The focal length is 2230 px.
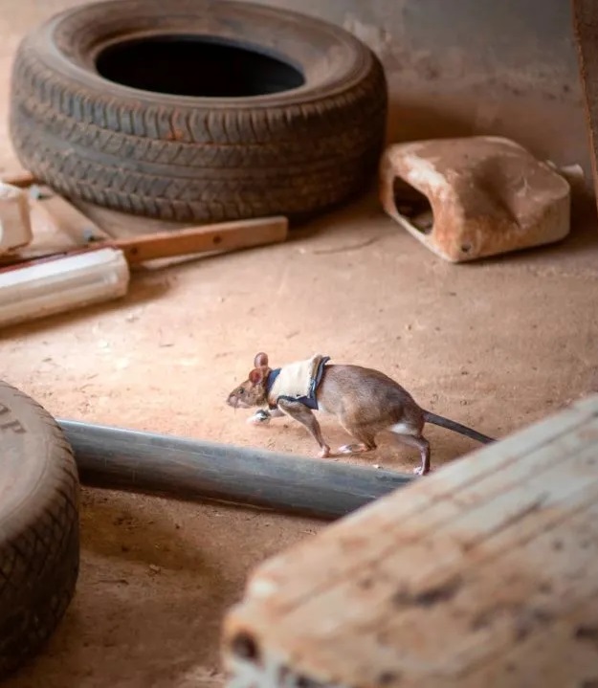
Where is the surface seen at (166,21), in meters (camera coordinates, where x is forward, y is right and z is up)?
(8.70, -0.52, 1.26)

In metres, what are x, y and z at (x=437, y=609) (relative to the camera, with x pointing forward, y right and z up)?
(2.49, 0.16, -0.30)

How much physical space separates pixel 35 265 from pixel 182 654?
104 inches

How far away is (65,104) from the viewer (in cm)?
746

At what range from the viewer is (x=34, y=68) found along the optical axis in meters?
7.73

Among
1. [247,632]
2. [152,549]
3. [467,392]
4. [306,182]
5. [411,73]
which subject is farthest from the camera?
[411,73]

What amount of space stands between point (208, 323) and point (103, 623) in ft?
7.86

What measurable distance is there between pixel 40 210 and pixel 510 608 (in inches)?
209

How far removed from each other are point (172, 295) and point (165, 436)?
2013mm

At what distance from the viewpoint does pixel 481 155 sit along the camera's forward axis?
786 cm

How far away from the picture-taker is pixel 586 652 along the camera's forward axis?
2.46m

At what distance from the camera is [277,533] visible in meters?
5.04

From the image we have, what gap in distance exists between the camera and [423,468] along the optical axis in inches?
213

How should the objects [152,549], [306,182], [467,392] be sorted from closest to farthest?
[152,549], [467,392], [306,182]

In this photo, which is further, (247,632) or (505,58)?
(505,58)

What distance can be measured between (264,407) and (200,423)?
18cm

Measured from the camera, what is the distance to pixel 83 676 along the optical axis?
4176 mm

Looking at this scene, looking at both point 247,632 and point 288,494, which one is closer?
point 247,632

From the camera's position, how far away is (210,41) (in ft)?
28.6

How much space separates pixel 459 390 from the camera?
6141 mm

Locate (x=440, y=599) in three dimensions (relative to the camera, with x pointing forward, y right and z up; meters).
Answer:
(2.52, 0.16, -0.29)

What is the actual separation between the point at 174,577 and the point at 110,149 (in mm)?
2942

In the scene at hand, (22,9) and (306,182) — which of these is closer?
(306,182)
